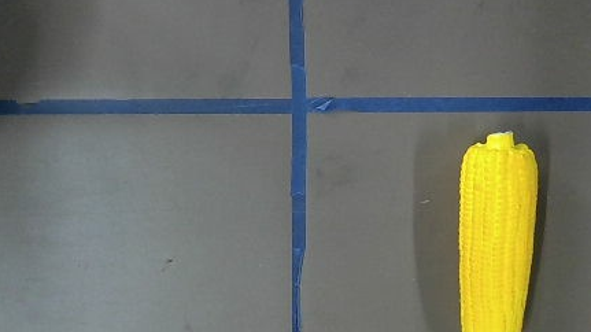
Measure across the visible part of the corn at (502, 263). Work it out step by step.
Real size ~ 4.7 cm
Edge pixels: (460, 263), (531, 263)
Size in pixels = 531 - 460 = 71 px
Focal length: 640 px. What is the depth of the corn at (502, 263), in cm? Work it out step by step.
Depth = focal length * real size / size in pixels = 640 * 4.7 / 71 = 42.4 cm
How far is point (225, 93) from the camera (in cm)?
43.3
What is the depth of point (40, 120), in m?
0.431
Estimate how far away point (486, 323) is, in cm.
43.8
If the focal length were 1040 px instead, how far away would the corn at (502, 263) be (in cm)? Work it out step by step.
Depth = focal length * real size / size in pixels = 1040 * 4.7 / 71 = 68.8 cm
